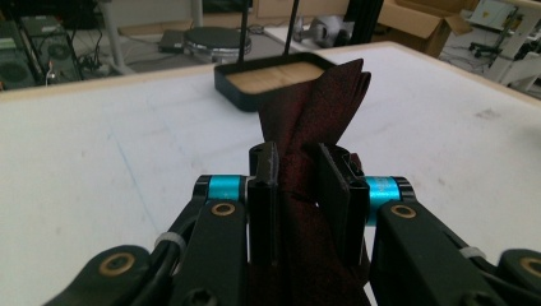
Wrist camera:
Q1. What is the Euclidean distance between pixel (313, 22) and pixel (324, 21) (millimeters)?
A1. 110 mm or so.

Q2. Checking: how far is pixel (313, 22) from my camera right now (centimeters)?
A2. It's roughly 255.8 cm from the lens.

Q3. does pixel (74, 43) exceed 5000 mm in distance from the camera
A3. no

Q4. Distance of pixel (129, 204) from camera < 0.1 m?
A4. no

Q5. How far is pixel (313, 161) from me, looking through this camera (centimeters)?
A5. Roughly 10.0 cm from the viewpoint.

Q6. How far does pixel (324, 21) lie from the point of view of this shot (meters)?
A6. Roughly 2.506 m from the viewpoint.

